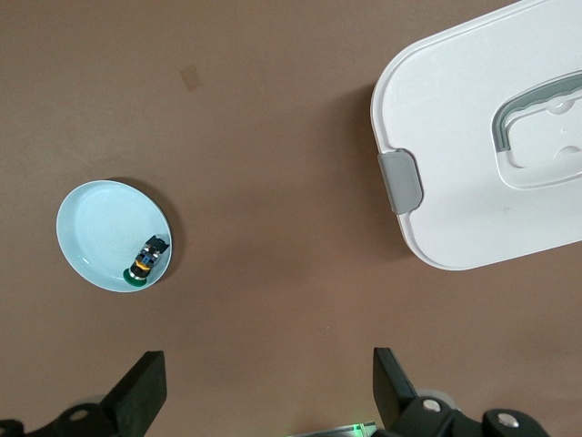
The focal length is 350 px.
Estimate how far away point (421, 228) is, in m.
0.36
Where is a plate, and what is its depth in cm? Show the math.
Position in the image: (107, 218)
Edges: (59, 209), (168, 263)
Size in pixels = sqrt((168 - 59)^2 + (263 - 209)^2) = 122 px
Real size: about 18.7 cm
Depth = focal length * real size / size in pixels = 350 * 18.7 / 122 = 53.6 cm
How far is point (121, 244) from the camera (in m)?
0.56
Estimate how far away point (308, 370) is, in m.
0.61
